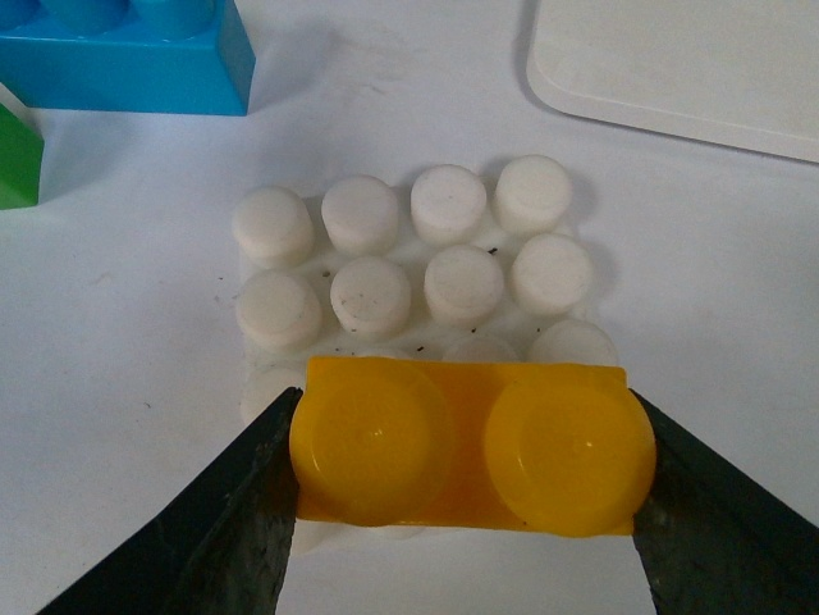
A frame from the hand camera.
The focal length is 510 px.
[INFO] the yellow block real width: 28 millimetres.
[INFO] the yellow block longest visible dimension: 57 millimetres.
